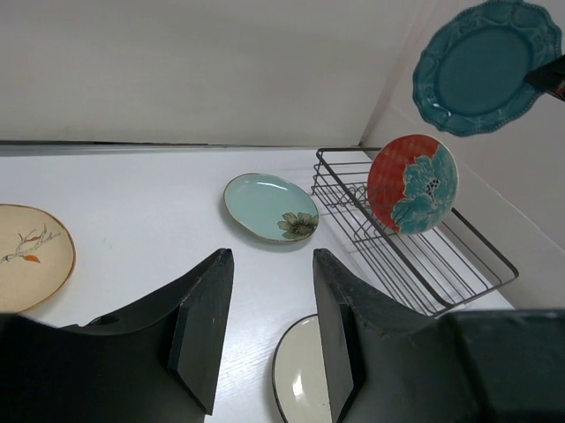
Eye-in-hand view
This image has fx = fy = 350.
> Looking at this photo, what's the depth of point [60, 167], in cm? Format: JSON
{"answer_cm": 60.2}
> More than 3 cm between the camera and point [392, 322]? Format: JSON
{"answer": true}
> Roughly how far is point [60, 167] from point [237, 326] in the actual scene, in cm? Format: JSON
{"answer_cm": 42.1}
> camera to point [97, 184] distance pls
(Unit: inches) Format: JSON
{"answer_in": 23.8}
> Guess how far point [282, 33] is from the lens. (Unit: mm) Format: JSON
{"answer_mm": 722}
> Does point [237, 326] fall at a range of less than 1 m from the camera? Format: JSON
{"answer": true}
